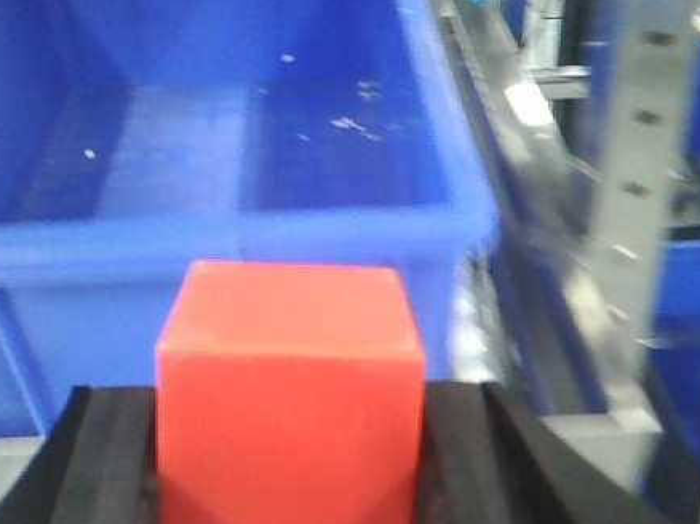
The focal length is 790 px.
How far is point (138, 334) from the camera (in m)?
0.401
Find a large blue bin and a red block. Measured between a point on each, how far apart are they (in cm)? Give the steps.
Large blue bin: at (141, 98), depth ~ 78.8 cm
Red block: at (293, 366), depth ~ 9.8 cm
Gap in the image plane ~ 20.2 cm
Depth gap = 78.8 - 9.8 = 69.0 cm
Total distance = sqrt(gap in the image plane**2 + depth gap**2) = sqrt(20.2**2 + 69.0**2) = 71.9 cm
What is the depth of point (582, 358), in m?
0.492
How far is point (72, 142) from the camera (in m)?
0.727
